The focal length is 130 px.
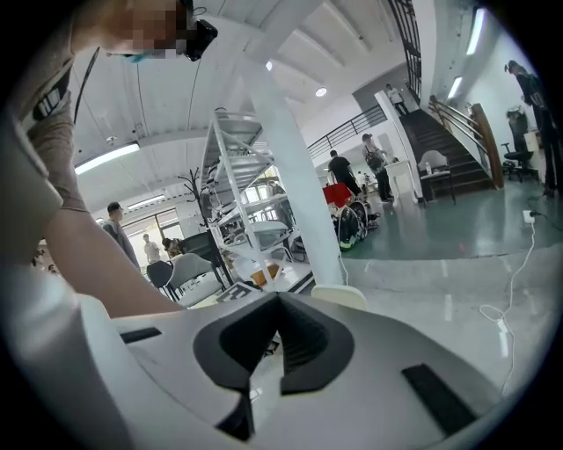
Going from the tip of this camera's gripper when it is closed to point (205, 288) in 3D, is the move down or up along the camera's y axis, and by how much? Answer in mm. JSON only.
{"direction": "down", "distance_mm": 505}

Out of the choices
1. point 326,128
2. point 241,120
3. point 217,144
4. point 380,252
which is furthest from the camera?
point 326,128

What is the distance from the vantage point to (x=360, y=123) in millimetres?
3926

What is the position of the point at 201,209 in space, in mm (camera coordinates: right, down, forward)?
(-809, -160, 1255)

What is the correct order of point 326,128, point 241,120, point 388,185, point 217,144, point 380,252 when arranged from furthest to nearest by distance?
point 326,128
point 388,185
point 217,144
point 241,120
point 380,252

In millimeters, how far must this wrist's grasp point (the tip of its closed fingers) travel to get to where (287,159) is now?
1081

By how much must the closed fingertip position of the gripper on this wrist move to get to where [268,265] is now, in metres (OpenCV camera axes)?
(-0.122, 0.406, 1.347)

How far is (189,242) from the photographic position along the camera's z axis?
1555 mm

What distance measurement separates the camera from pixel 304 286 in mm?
1180

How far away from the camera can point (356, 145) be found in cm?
437.5

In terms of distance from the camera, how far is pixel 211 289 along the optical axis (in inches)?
38.01

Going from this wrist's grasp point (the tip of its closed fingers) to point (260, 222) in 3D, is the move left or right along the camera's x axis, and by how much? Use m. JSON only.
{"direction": "left", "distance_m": 0.159}

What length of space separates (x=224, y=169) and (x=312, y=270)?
3.898ft

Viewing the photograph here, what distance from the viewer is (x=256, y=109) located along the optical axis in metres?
1.012

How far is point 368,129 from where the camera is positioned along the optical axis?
12.481ft

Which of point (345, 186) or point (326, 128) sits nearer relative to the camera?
point (345, 186)

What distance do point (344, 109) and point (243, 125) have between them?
556.0cm

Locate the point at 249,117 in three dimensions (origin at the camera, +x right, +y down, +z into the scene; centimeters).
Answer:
(-28.9, -101.4, 103.2)

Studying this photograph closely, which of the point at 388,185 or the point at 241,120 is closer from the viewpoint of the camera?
the point at 241,120

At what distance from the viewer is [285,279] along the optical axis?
127.8 centimetres

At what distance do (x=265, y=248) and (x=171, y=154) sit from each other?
2.784m

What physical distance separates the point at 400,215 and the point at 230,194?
2400 mm

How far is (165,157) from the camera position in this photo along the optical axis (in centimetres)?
202.6

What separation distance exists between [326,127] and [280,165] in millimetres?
5728

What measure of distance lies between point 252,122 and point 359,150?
5471 mm

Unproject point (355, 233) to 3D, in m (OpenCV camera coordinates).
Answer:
(0.699, 0.076, 1.132)

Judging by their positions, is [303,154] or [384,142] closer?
[303,154]
